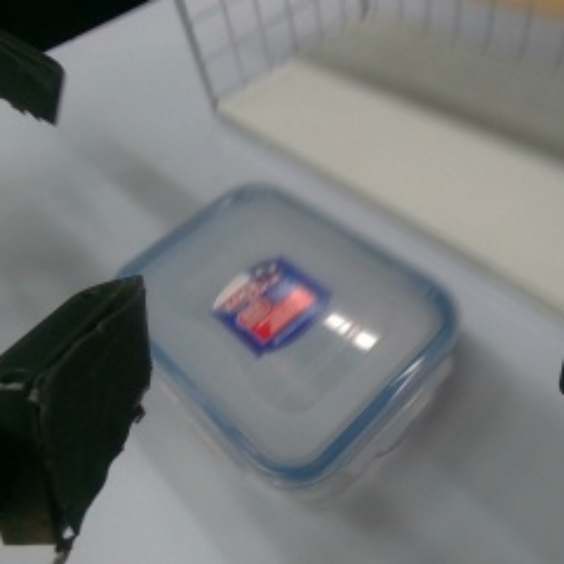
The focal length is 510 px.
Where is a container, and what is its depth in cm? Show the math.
Location: (299, 327)
Endpoints: (198, 417), (370, 246)
Span in pixels = √((370 − 198)² + (417 − 246)²) = 243 px
Physical span ≈ 8.9 cm
Depth = focal length × physical span / span in pixels = 510 × 8.9 / 243 = 18.7 cm
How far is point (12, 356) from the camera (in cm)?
6.6
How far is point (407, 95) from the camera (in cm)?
32.2
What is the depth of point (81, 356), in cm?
6.9
